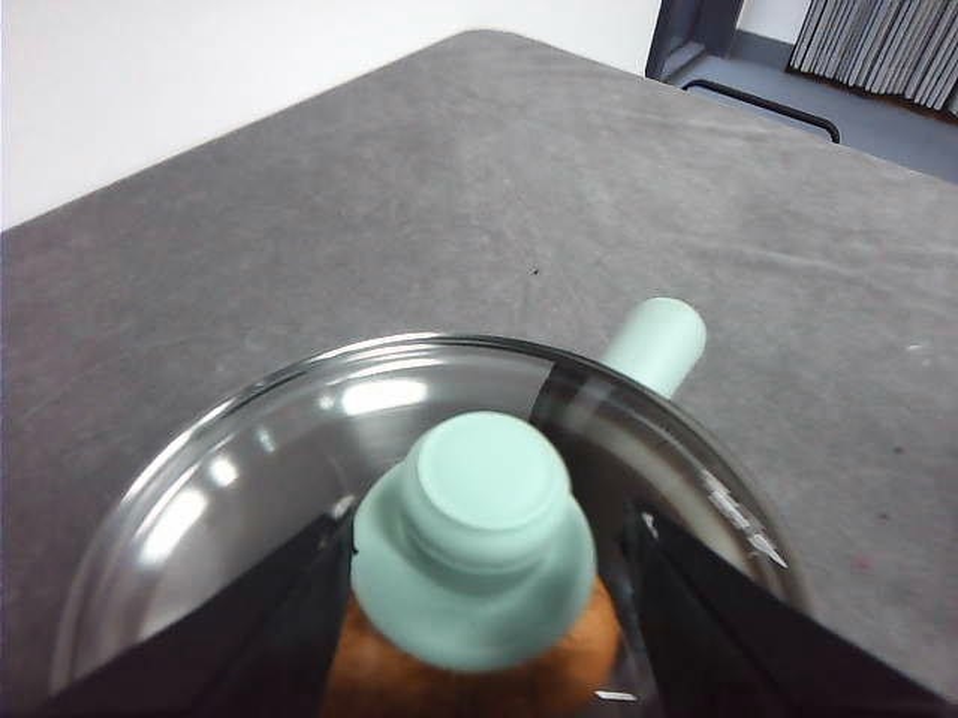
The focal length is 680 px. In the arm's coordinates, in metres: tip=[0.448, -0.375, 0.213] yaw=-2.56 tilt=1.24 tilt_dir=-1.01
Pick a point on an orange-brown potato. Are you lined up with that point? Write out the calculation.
Orange-brown potato: at (599, 658)
Going straight down, the gripper lands at: (495, 523)
Error right in the picture ≈ 0.023 m
Error up in the picture ≈ -0.005 m
Picture right, in the arm's axes = (cos(yaw), sin(yaw)) = (cos(-2.56), sin(-2.56)) = (-0.836, -0.549)
Picture up, in the arm's axes = (-sin(yaw), cos(yaw)) = (0.549, -0.836)
Move = error right · picture right + error up · picture up = 0.023 · (-0.836, -0.549) + (-0.005) · (0.549, -0.836) = (-0.022, -0.008) m
Target = tip + move = (0.448, -0.375) + (-0.022, -0.008) = (0.426, -0.383) m
Length of the move = √((-0.022)² + (-0.008)²) = 0.023 m
Lined up (within 0.02 m)? 0.023 ≥ 0.02, so no
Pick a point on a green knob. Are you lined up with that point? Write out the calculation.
Green knob: at (472, 525)
Going straight down, the gripper lands at: (495, 523)
Error right in the picture ≈ -0.004 m
Error up in the picture ≈ -0.004 m
Picture right, in the arm's axes = (cos(yaw), sin(yaw)) = (cos(-2.56), sin(-2.56)) = (-0.836, -0.549)
Picture up, in the arm's axes = (-sin(yaw), cos(yaw)) = (0.549, -0.836)
Move = error right · picture right + error up · picture up = -0.004 · (-0.836, -0.549) + (-0.004) · (0.549, -0.836) = (0.001, 0.006) m
Target = tip + move = (0.448, -0.375) + (0.001, 0.006) = (0.449, -0.369) m
Length of the move = √(0.001² + 0.006²) = 0.006 m
Lined up (within 0.02 m)? 0.006 < 0.02, so yes
